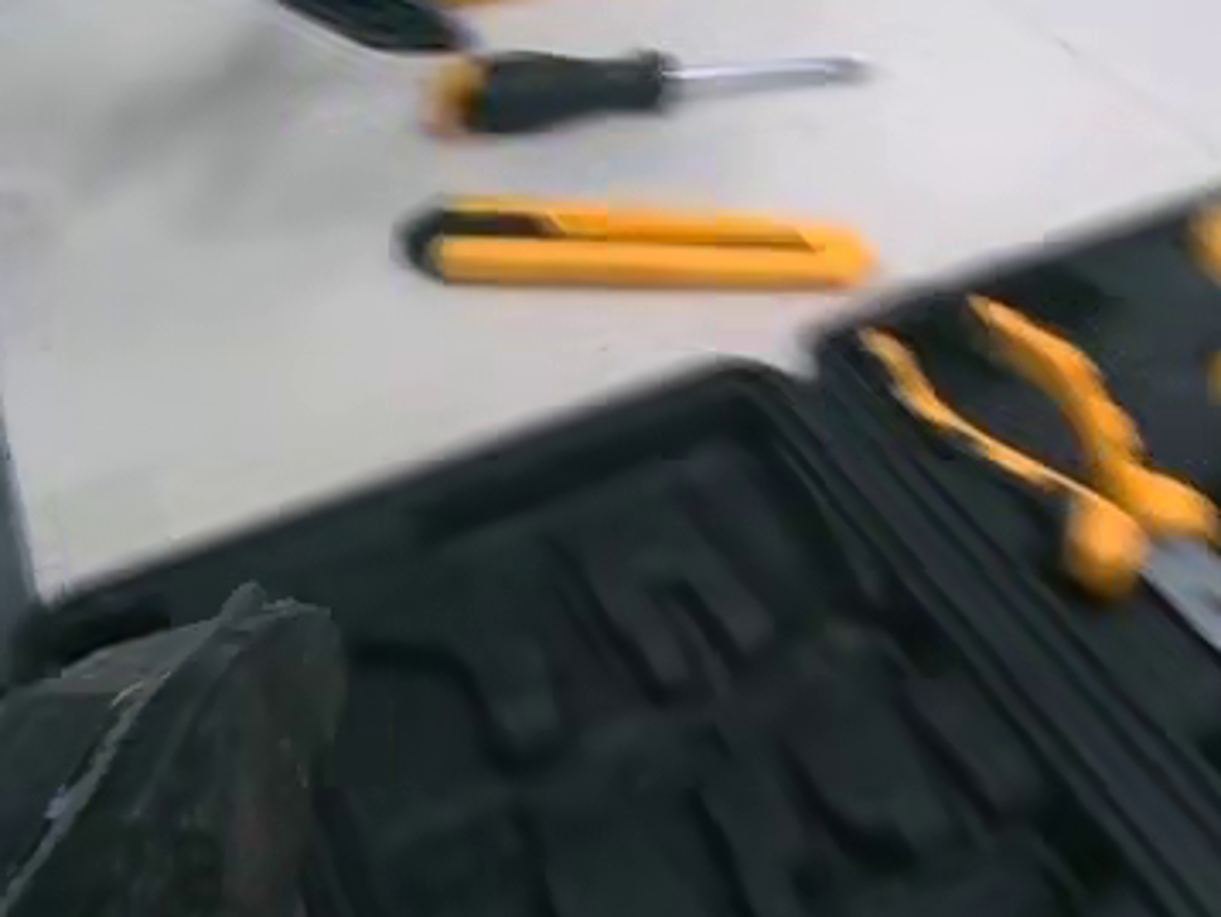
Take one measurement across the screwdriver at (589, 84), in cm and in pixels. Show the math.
Physical size ≈ 14.6 cm
Endpoints: (432, 102), (828, 58)
Size in pixels = √((828 − 432)² + (102 − 58)²) = 398 px
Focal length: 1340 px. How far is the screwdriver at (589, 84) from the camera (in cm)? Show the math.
Depth = focal length × physical size / size in pixels = 1340 × 14.6 / 398 = 49.2 cm
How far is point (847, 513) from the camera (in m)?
0.314
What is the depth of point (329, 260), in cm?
42.2
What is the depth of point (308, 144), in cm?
46.6
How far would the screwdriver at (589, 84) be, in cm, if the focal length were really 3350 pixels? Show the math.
Depth = focal length × physical size / size in pixels = 3350 × 14.6 / 398 = 122.9 cm
